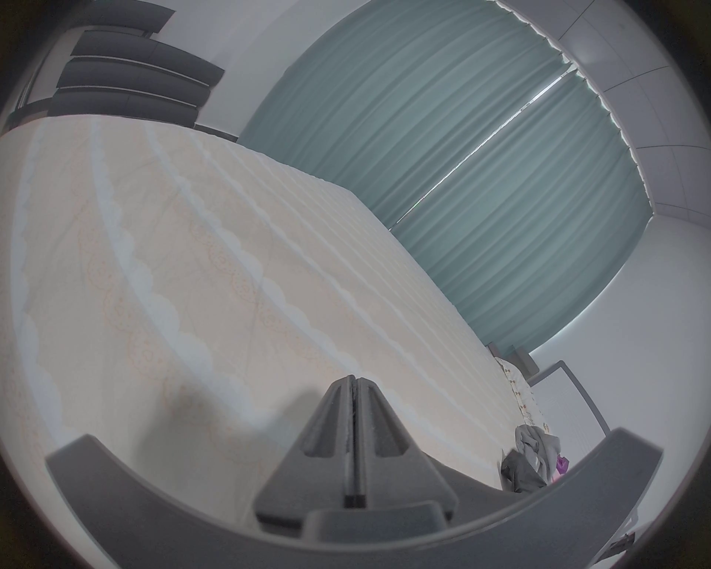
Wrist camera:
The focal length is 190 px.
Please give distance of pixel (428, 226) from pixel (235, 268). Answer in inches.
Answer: Approx. 53.8 in.
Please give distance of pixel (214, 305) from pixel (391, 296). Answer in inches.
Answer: Approx. 11.2 in.
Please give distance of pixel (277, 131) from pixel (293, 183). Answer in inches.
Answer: Approx. 63.5 in.
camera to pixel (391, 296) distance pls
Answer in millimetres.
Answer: Approx. 344 mm.
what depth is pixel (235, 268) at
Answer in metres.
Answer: Approx. 0.134 m.
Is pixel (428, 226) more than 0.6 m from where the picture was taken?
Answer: Yes.
